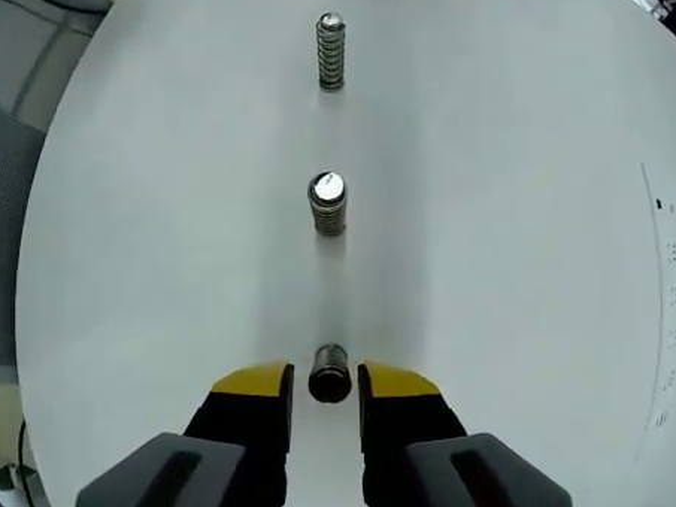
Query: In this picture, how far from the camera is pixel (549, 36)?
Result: Pixel (549, 36) has a depth from the camera of 211 mm.
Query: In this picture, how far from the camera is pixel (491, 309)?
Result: Pixel (491, 309) has a depth from the camera of 169 mm.
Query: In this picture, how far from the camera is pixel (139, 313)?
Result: Pixel (139, 313) has a depth from the camera of 164 mm.
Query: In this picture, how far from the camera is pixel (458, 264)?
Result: Pixel (458, 264) has a depth from the camera of 173 mm.
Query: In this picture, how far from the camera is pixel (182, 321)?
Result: Pixel (182, 321) has a depth from the camera of 164 mm.
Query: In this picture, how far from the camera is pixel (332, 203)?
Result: Pixel (332, 203) has a depth from the camera of 119 mm.
